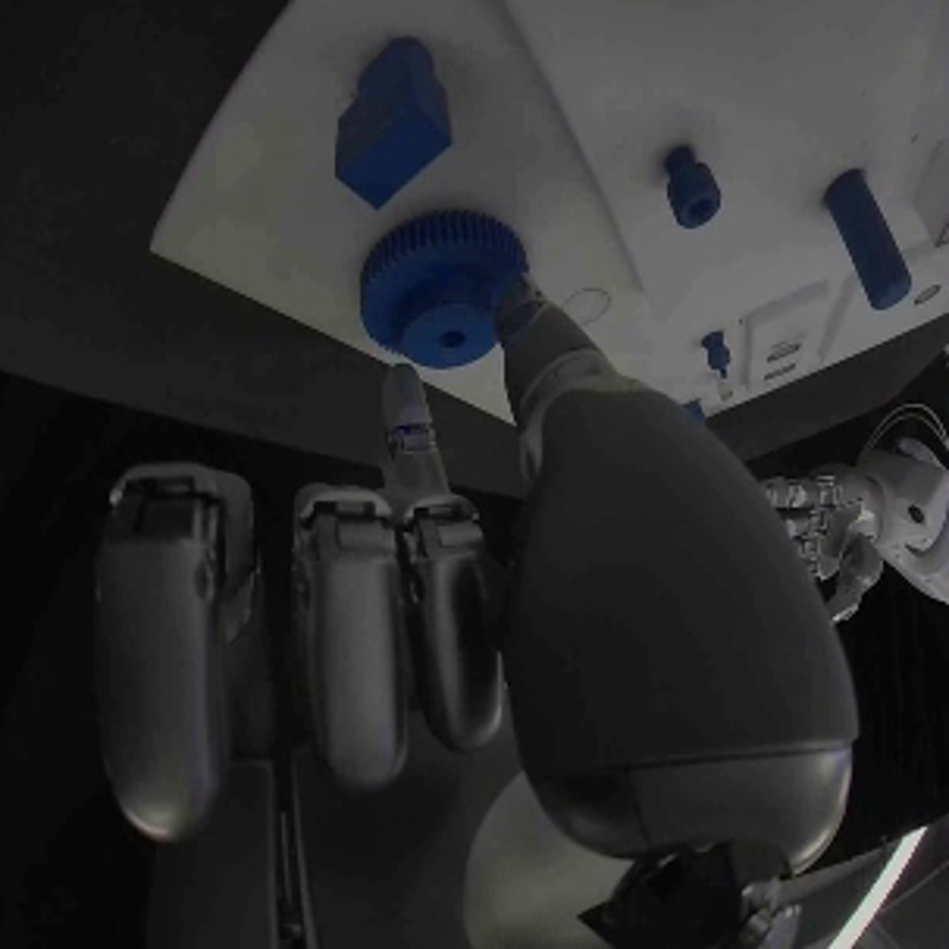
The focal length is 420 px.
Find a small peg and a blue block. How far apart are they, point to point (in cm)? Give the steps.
Small peg: at (690, 180), depth ≈ 9.4 cm
Blue block: at (389, 120), depth ≈ 6.8 cm
Gap across the image ≈ 6.9 cm
Depth gap = 9.4 − 6.8 = 2.6 cm
Distance = √(gap across the image² + depth gap²) = √(6.9² + 2.6²) = 7.4 cm
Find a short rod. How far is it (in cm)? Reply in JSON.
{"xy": [866, 239], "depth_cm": 10.1}
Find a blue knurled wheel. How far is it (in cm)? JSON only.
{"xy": [443, 280], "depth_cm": 12.5}
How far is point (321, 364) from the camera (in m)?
0.186
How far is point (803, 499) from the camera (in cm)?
30.4
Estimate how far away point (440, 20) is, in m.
0.073
